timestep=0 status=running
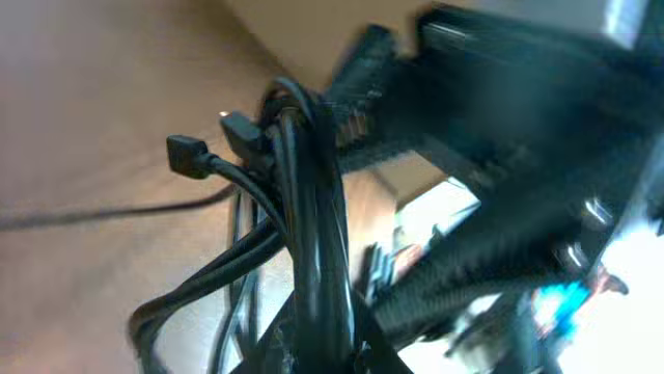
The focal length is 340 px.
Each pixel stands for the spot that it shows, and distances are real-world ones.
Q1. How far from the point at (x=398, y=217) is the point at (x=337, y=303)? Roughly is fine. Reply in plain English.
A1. Just about 83 cm.

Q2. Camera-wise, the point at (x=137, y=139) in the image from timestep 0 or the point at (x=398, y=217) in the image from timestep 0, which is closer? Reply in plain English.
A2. The point at (x=137, y=139) in the image from timestep 0 is closer to the camera.

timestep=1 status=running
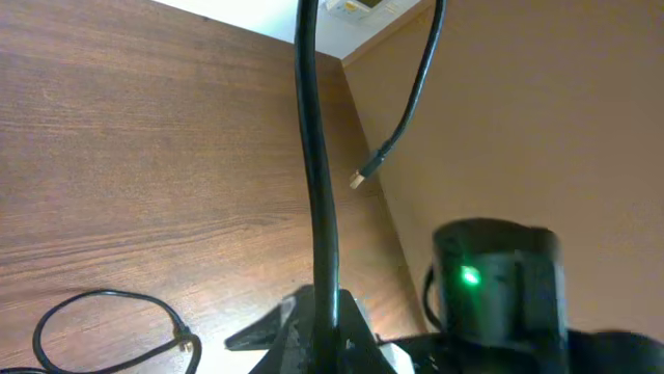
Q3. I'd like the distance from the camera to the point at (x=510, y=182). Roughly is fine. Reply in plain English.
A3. Approximately 75 cm.

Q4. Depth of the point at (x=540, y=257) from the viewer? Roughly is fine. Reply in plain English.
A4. 17 cm.

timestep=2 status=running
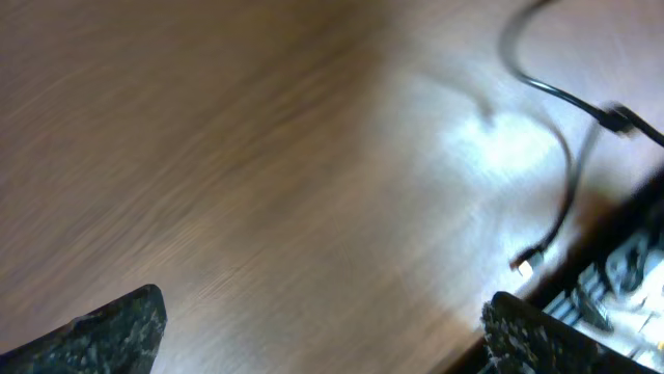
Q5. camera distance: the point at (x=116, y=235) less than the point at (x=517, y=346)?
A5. No

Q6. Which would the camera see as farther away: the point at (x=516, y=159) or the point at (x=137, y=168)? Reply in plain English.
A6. Probably the point at (x=516, y=159).

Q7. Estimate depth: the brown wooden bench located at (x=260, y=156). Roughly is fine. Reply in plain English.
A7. 27 cm, roughly.

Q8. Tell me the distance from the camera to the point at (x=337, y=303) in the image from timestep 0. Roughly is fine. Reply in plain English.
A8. I'd say 8 cm.

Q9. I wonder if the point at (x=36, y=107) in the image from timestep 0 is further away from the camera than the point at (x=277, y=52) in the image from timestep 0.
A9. No

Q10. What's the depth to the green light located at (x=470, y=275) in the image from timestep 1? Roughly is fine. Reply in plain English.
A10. Around 19 cm.

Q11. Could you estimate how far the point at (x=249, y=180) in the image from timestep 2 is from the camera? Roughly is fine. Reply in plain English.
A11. That's 27 cm.

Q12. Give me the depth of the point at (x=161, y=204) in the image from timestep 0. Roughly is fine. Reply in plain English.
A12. 37 cm, roughly.

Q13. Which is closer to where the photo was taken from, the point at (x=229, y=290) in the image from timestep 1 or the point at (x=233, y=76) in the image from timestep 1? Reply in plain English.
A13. That would be the point at (x=229, y=290) in the image from timestep 1.

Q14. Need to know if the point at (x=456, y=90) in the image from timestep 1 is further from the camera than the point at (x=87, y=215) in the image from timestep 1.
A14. Yes

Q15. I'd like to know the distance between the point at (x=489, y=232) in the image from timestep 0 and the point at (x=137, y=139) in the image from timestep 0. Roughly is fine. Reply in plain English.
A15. The distance is about 42 cm.

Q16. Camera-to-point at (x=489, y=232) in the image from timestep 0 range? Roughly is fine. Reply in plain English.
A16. The point at (x=489, y=232) in the image from timestep 0 sits about 9 cm away.

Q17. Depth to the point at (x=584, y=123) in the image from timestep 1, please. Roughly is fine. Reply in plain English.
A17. Close to 65 cm.

